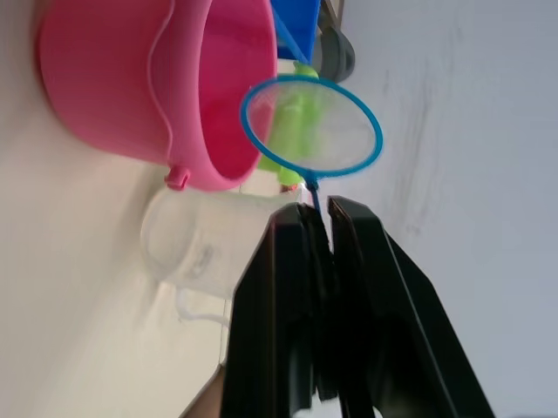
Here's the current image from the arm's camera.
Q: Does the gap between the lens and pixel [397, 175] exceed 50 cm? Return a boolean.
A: true
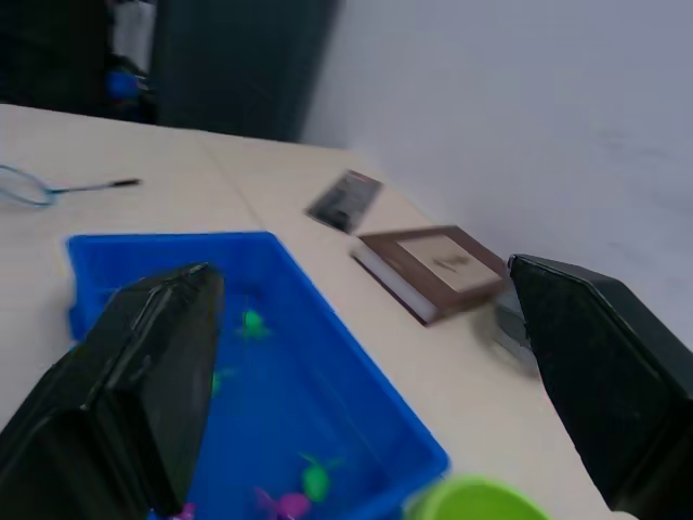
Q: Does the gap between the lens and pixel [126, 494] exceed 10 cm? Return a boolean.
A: false
